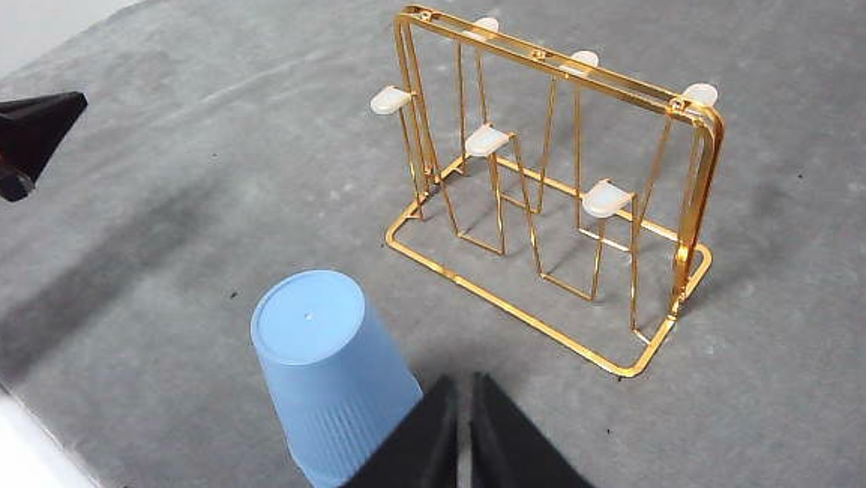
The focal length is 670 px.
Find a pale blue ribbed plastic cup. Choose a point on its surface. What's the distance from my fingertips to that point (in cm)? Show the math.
Where the fingertips would meet: at (466, 397), depth ≈ 12.3 cm
Pale blue ribbed plastic cup: at (344, 388), depth ≈ 32.3 cm
Forward = object depth - fingertip depth = 32.3 - 12.3 = 20.0 cm
Right of the fingertips ≈ -5.6 cm
Down from the fingertips ≈ 4.3 cm
Total distance = sqrt(forward^2 + right^2 + down^2) = sqrt(20.0^2 + (-5.6)^2 + 4.3^2) = 21.2 cm
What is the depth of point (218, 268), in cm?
55.3
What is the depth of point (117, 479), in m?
0.442
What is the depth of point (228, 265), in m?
0.553
